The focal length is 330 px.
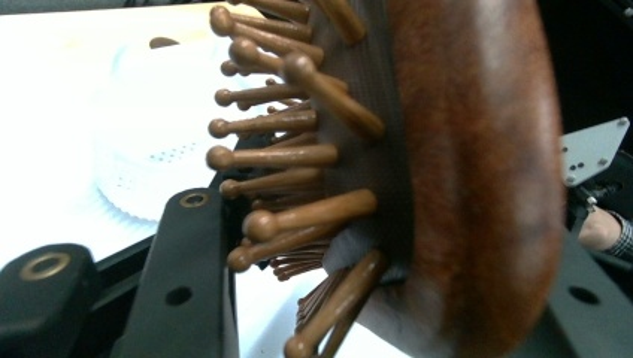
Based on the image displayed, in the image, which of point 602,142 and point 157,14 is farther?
point 157,14

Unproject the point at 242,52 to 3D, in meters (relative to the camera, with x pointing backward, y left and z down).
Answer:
(-0.072, 0.017, -0.028)

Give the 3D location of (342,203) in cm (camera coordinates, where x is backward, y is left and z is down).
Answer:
(-6.9, -0.6, 0.5)

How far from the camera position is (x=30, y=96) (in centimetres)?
28.8

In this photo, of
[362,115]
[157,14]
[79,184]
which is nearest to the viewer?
[362,115]

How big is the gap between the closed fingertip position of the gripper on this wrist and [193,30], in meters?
0.47

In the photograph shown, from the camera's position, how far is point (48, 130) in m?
0.28

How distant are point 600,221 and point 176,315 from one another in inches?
15.52

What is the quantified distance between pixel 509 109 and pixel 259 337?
27.5cm

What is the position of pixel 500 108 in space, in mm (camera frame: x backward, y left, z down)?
(-45, -26, -10)

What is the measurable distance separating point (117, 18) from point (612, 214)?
0.60 m

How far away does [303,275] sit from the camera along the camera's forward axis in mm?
323

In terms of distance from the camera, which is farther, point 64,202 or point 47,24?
point 47,24

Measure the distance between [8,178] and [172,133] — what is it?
5.34 inches

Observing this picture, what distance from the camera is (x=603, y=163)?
0.29 meters

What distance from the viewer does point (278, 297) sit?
0.30 meters

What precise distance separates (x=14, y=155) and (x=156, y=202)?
11.8 cm

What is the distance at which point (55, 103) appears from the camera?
296 mm

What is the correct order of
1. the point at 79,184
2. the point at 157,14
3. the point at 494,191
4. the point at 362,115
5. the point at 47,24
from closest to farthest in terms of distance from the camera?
the point at 494,191 → the point at 362,115 → the point at 79,184 → the point at 47,24 → the point at 157,14

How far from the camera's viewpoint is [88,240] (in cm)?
24.6

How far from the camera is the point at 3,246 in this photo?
21.9cm

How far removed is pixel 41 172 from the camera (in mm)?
257

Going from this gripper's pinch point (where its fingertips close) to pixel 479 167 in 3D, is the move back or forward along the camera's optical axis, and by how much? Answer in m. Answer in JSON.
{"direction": "back", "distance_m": 0.061}

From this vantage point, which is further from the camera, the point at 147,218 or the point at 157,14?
the point at 157,14

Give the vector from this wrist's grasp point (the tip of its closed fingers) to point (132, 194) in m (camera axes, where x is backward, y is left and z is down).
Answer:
(-0.138, 0.145, 0.016)

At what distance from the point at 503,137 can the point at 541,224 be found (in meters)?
0.01

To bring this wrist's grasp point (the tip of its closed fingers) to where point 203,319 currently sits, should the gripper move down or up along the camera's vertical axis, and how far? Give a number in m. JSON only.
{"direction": "down", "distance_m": 0.028}
